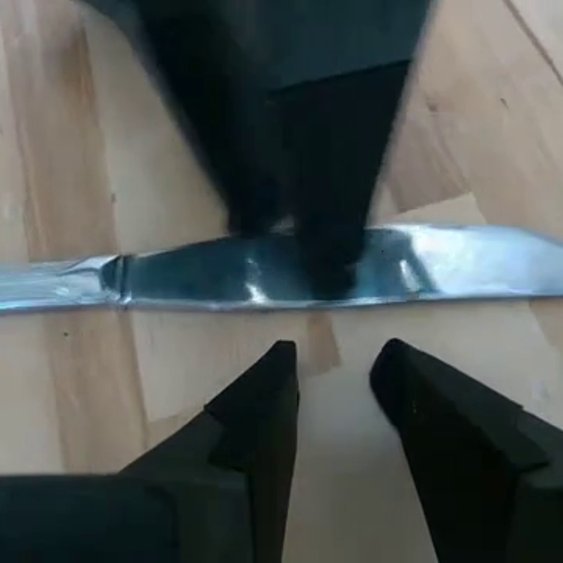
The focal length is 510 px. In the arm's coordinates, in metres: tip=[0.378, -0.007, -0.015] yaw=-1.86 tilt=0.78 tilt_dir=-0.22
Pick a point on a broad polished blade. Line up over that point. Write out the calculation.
Broad polished blade: pixel (433, 268)
Going straight down, the gripper lands at: (356, 370)
Offset right in the picture ≈ 0.018 m
Offset up in the picture ≈ 0.021 m
Picture right, in the arm's axes = (cos(yaw), sin(yaw)) = (cos(-1.86), sin(-1.86)) = (-0.285, -0.958)
Picture up, in the arm's axes = (-sin(yaw), cos(yaw)) = (0.958, -0.285)
Move = offset right * picture right + offset up * picture up = 0.018 * (-0.285, -0.958) + 0.021 * (0.958, -0.285) = (0.015, -0.023) m
New position = tip + move = (0.378, -0.007) + (0.015, -0.023) = (0.393, -0.030) m
Distance to move = sqrt(0.015^2 + (-0.023)^2) = 0.027 m
Lined up to begin with (within 0.02 m)? 0.027 >= 0.02, so no
